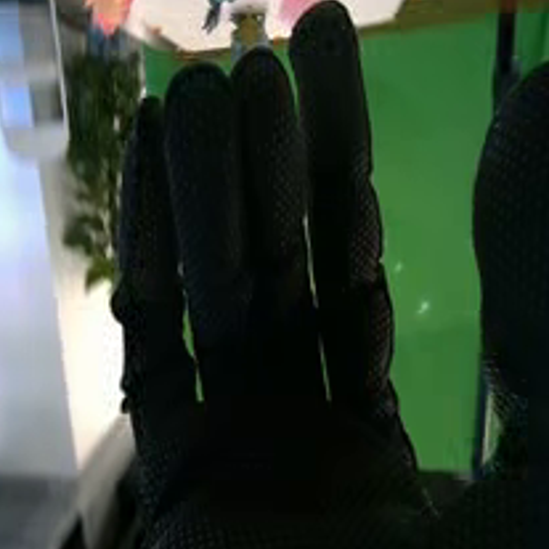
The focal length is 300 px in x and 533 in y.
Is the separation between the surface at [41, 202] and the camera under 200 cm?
no

